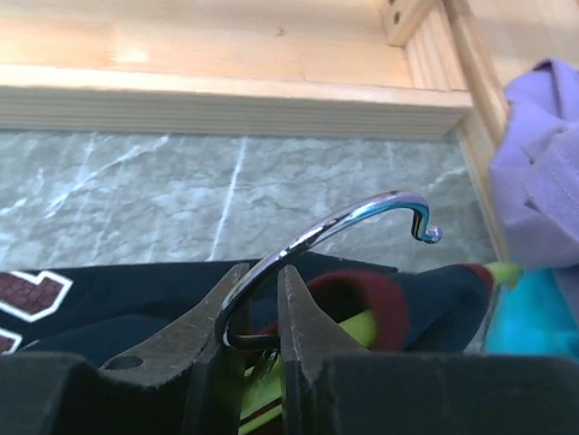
What's the distance to the surface at (526,316) from the camera position, in cm?
=> 33.8 centimetres
If you measured straight from the surface at (100,42) to the surface at (526,316) with a ruler, what would you get, in cm?
=> 37.8 centimetres
How far into the scene is the surface at (507,197), counting from the camera, in cm?
=> 32.8 centimetres
